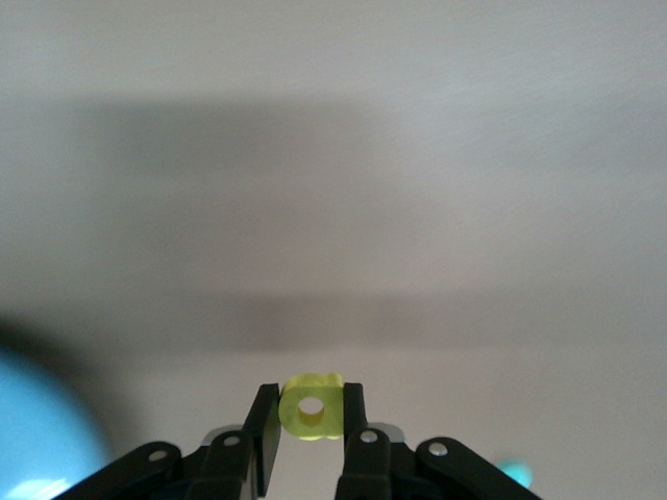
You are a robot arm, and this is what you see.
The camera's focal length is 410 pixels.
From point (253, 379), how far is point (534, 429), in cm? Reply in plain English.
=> Best guess: 18.1 cm.
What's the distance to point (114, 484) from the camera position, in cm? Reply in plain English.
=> Estimated at 9.6 cm.
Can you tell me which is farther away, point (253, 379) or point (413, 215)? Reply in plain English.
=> That would be point (253, 379).
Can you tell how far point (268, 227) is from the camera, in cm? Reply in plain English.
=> Estimated at 20.8 cm.
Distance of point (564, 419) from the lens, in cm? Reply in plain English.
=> The camera is 25.5 cm from point (564, 419).
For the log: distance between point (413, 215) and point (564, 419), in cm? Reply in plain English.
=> About 17.1 cm, straight-line.
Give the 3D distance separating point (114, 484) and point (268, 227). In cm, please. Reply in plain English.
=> About 13.3 cm apart.
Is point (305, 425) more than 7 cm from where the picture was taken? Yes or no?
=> yes
